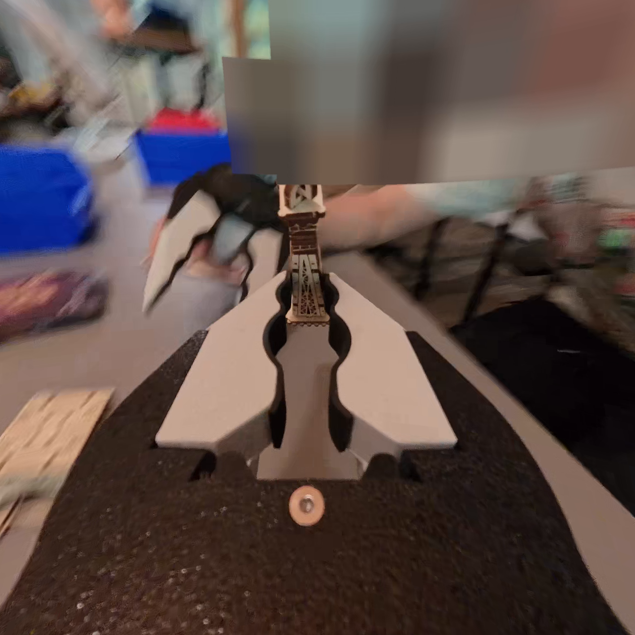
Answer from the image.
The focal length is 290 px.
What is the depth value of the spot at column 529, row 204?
Roughly 363 mm.

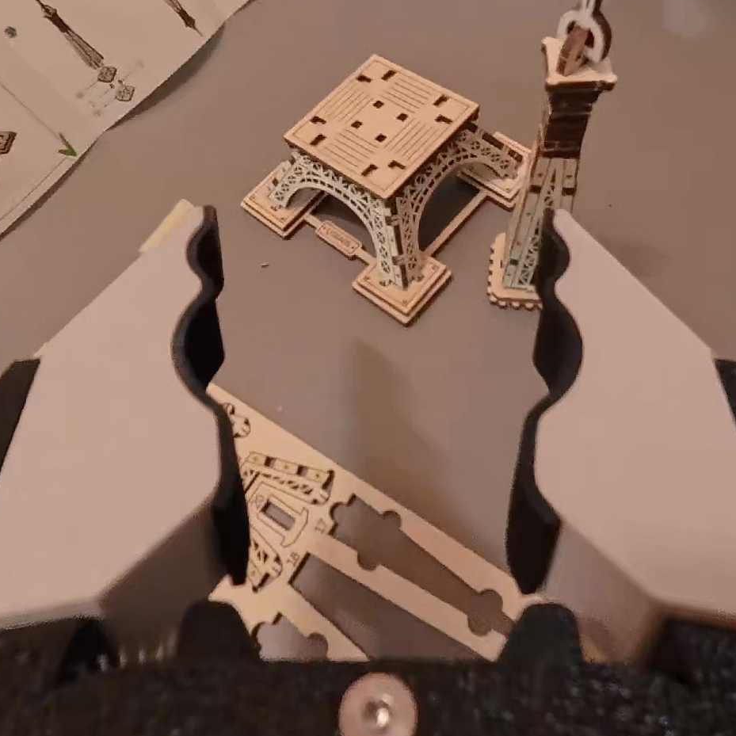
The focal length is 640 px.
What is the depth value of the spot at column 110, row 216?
Roughly 250 mm.

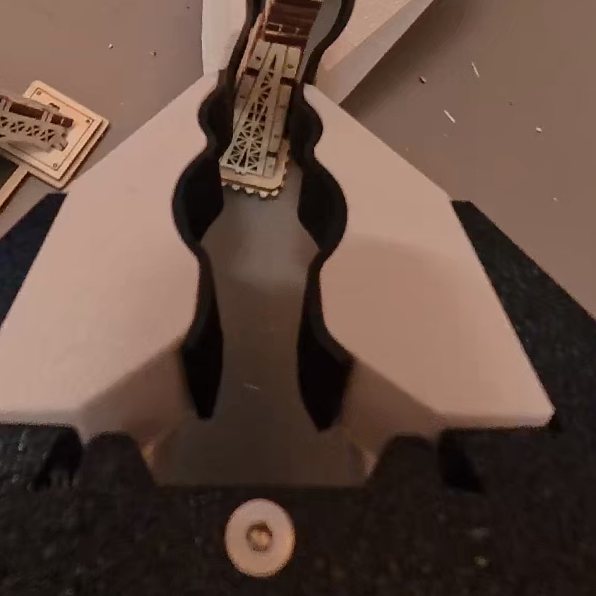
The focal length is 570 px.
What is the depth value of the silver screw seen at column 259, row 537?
Roughly 60 mm.

